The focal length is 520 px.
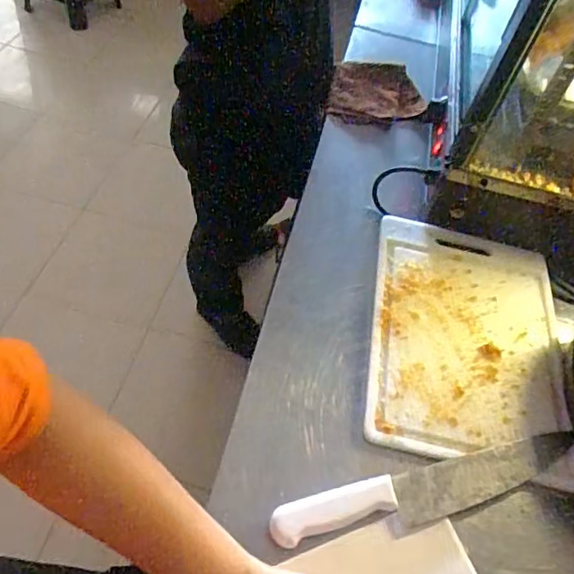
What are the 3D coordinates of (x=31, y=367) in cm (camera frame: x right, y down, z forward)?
(-15.6, 4.9, 31.9)

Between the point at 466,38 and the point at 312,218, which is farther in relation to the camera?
the point at 466,38

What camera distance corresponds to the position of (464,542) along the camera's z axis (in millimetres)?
541

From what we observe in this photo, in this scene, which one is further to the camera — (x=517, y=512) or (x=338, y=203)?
(x=338, y=203)

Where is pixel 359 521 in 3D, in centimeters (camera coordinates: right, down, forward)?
(7.1, 22.9, 53.5)

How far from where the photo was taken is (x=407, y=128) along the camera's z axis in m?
0.920

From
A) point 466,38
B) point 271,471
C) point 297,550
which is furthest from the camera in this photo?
point 466,38

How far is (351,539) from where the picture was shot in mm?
525

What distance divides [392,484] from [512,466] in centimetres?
14.4

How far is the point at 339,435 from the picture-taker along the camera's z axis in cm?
59.6

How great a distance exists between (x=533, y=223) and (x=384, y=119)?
1.121 ft

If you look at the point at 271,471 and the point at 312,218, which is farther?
the point at 312,218

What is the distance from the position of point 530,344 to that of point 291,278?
316 millimetres

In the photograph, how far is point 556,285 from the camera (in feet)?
2.535

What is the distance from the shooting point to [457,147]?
2.338 ft

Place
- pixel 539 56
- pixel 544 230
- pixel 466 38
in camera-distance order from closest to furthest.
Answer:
1. pixel 539 56
2. pixel 544 230
3. pixel 466 38

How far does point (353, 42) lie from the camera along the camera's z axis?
1.054 metres

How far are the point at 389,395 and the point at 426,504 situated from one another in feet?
0.384

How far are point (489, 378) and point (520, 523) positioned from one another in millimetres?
155

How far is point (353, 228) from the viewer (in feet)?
2.513

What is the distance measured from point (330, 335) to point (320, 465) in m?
0.156

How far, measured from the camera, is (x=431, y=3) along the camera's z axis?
1.226m

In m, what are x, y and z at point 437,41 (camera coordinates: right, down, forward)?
(0.325, -0.530, 1.108)
